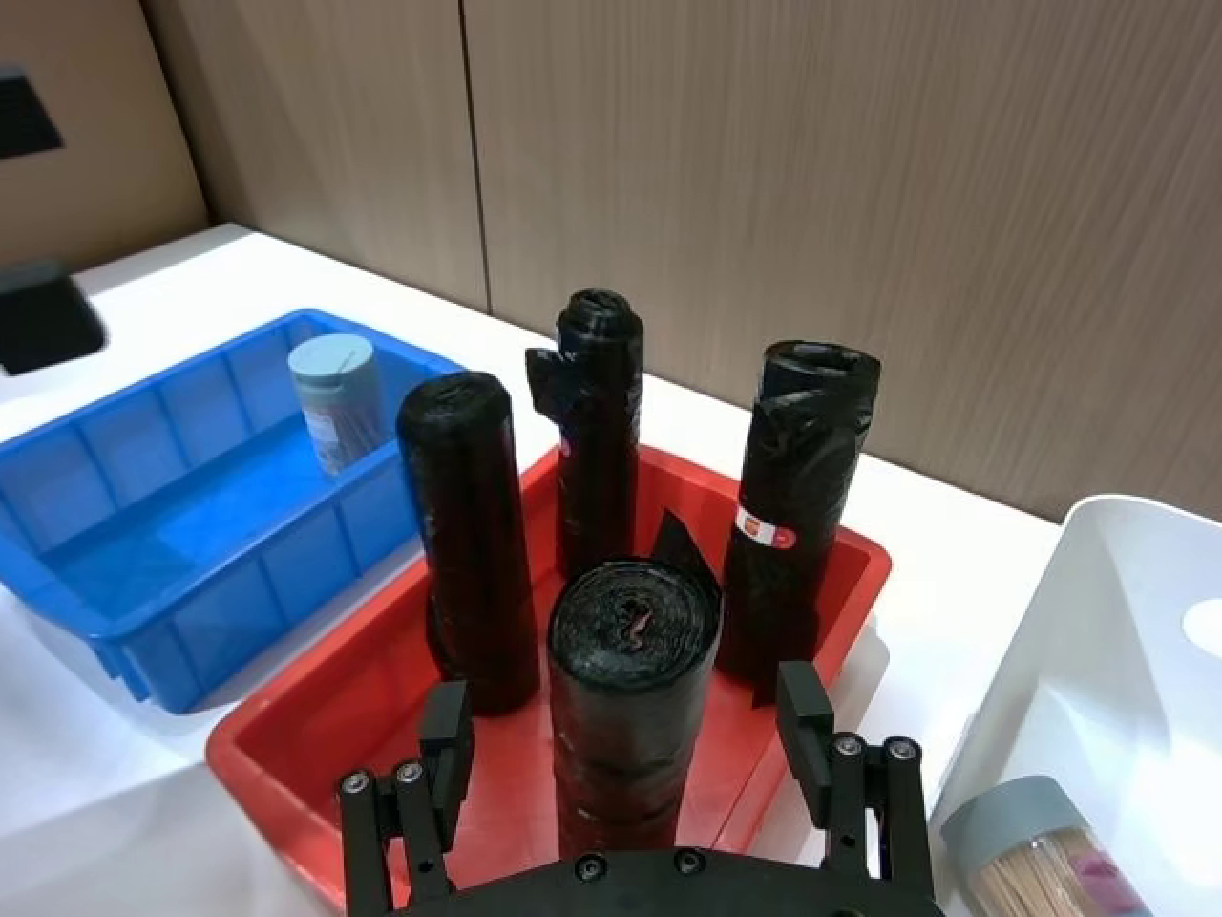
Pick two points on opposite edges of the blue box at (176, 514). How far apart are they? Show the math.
Physical size ≈ 24.3 cm
Edge pixels: (43, 616), (401, 343)
Size in pixels = √((401 - 43)² + (616 - 343)²) = 450 px
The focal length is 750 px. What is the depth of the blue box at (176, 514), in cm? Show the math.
Depth = focal length × physical size / size in pixels = 750 × 24.3 / 450 = 40.5 cm
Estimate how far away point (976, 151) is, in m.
0.39
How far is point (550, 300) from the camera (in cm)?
61.8
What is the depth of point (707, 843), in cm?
30.8
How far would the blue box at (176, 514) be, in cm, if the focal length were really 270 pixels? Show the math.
Depth = focal length × physical size / size in pixels = 270 × 24.3 / 450 = 14.6 cm
